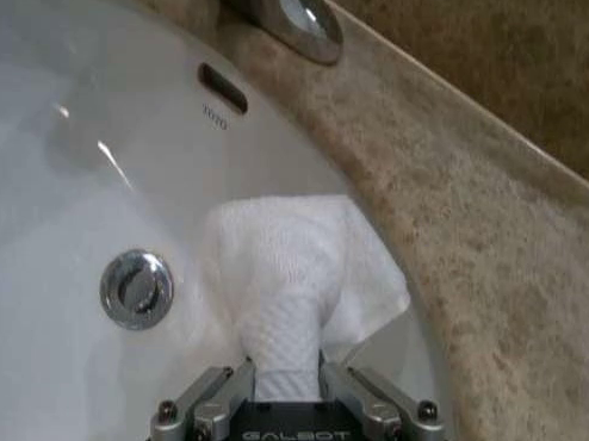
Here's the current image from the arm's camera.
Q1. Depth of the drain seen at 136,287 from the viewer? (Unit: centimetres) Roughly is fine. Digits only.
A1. 34

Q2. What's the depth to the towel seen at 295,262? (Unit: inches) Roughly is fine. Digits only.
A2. 7

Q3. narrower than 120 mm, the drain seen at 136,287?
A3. Yes.

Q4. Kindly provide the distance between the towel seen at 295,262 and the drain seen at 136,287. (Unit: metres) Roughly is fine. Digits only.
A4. 0.20

